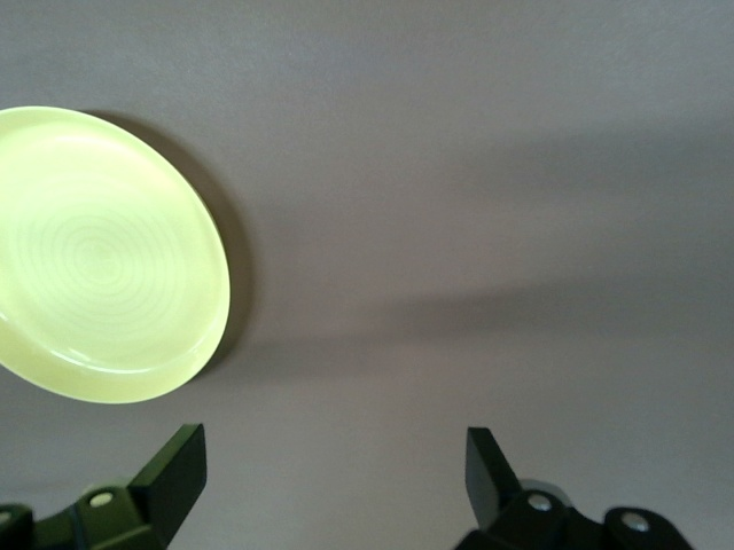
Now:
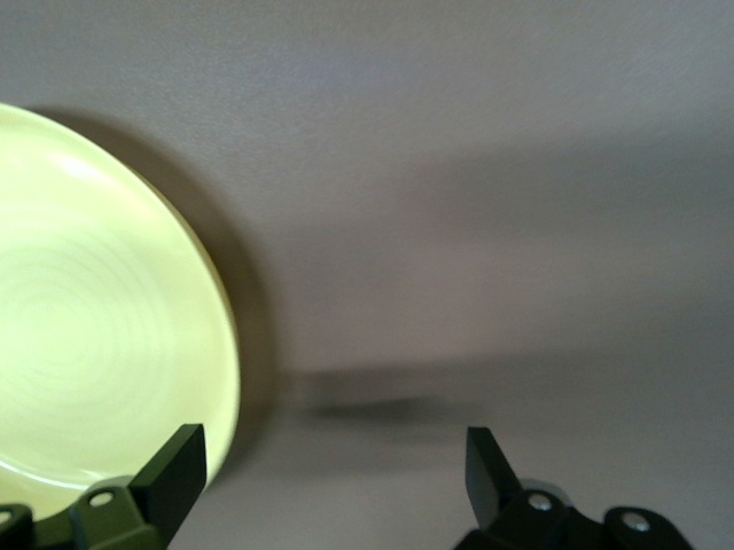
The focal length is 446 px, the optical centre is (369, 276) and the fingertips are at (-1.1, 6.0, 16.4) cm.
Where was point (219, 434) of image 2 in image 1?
[213, 338]
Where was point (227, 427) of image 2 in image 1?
[218, 333]
